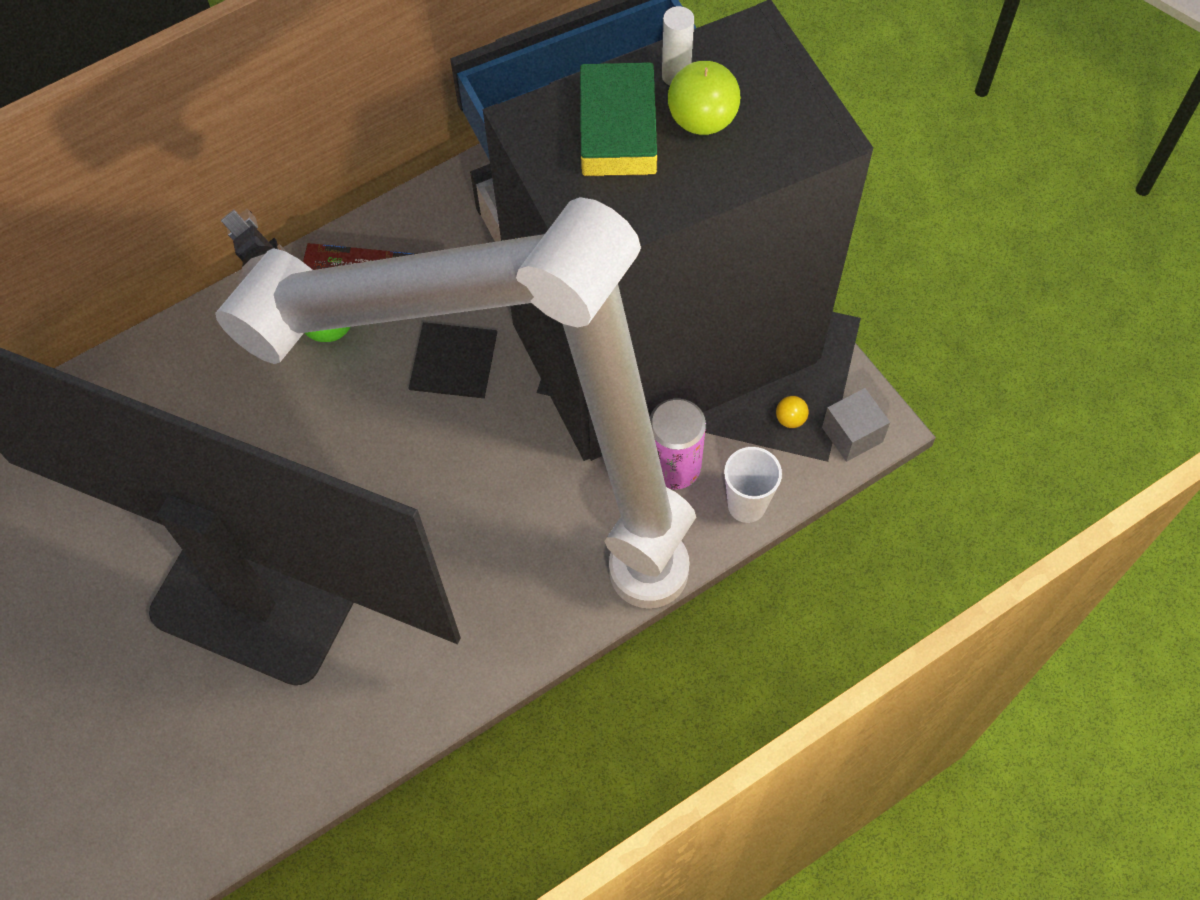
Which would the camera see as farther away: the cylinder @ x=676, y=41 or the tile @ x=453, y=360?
tile

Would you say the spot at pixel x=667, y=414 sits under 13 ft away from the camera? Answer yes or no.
yes

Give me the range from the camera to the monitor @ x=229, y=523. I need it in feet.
4.8

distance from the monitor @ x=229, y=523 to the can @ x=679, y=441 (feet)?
1.7

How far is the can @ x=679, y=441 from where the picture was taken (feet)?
5.4

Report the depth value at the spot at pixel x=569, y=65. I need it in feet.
5.7

